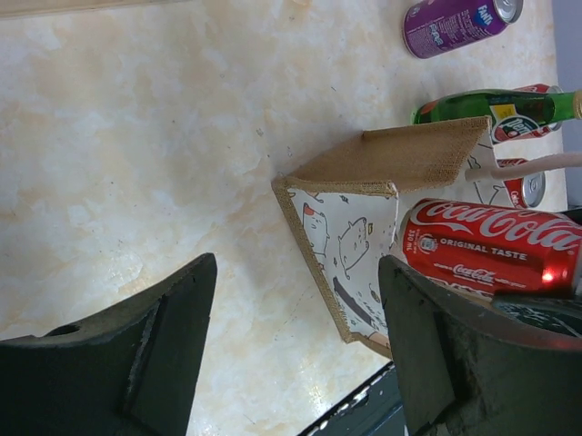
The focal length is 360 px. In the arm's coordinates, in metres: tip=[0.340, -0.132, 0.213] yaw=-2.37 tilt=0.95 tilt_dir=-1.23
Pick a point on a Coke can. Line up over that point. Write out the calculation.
Coke can: pixel (526, 191)
Where the gripper would land: (190, 232)
Offset right in the picture ≈ 0.355 m
Offset up in the picture ≈ 0.041 m
Picture right, in the arm's axes = (cos(yaw), sin(yaw)) = (cos(-2.37), sin(-2.37)) = (-0.717, -0.697)
Picture up, in the arm's axes = (-sin(yaw), cos(yaw)) = (0.697, -0.717)
Move = offset right × picture right + offset up × picture up = 0.355 × (-0.717, -0.697) + 0.041 × (0.697, -0.717) = (-0.226, -0.277) m
Goal = tip + move = (0.340, -0.132) + (-0.226, -0.277) = (0.114, -0.409) m
Distance to move = √((-0.226)² + (-0.277)²) = 0.357 m
Already lined up (within 0.02 m)? 0.357 ≥ 0.02, so no
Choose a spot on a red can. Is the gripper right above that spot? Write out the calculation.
Red can: pixel (484, 250)
Where the gripper would land: (190, 232)
Offset right in the picture ≈ 0.145 m
Offset up in the picture ≈ -0.004 m
Picture right, in the arm's axes = (cos(yaw), sin(yaw)) = (cos(-2.37), sin(-2.37)) = (-0.717, -0.697)
Picture up, in the arm's axes = (-sin(yaw), cos(yaw)) = (0.697, -0.717)
Move = offset right × picture right + offset up × picture up = 0.145 × (-0.717, -0.697) + (-0.004) × (0.697, -0.717) = (-0.107, -0.098) m
Goal = tip + move = (0.340, -0.132) + (-0.107, -0.098) = (0.233, -0.230) m
Distance to move = √((-0.107)² + (-0.098)²) = 0.145 m
Lined up (within 0.02 m)? 0.145 ≥ 0.02, so no
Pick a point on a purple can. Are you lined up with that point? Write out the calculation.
Purple can: pixel (439, 26)
Where the gripper would land: (190, 232)
Offset right in the picture ≈ 0.261 m
Offset up in the picture ≈ 0.224 m
Picture right, in the arm's axes = (cos(yaw), sin(yaw)) = (cos(-2.37), sin(-2.37)) = (-0.717, -0.697)
Picture up, in the arm's axes = (-sin(yaw), cos(yaw)) = (0.697, -0.717)
Move = offset right × picture right + offset up × picture up = 0.261 × (-0.717, -0.697) + 0.224 × (0.697, -0.717) = (-0.031, -0.343) m
Goal = tip + move = (0.340, -0.132) + (-0.031, -0.343) = (0.309, -0.475) m
Distance to move = √((-0.031)² + (-0.343)²) = 0.344 m
Lined up (within 0.02 m)? 0.344 ≥ 0.02, so no
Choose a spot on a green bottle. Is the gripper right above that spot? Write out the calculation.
Green bottle: pixel (520, 113)
Where the gripper would land: (190, 232)
Offset right in the picture ≈ 0.303 m
Offset up in the picture ≈ 0.118 m
Picture right, in the arm's axes = (cos(yaw), sin(yaw)) = (cos(-2.37), sin(-2.37)) = (-0.717, -0.697)
Picture up, in the arm's axes = (-sin(yaw), cos(yaw)) = (0.697, -0.717)
Move = offset right × picture right + offset up × picture up = 0.303 × (-0.717, -0.697) + 0.118 × (0.697, -0.717) = (-0.135, -0.296) m
Goal = tip + move = (0.340, -0.132) + (-0.135, -0.296) = (0.205, -0.428) m
Distance to move = √((-0.135)² + (-0.296)²) = 0.325 m
Lined up (within 0.02 m)? 0.325 ≥ 0.02, so no
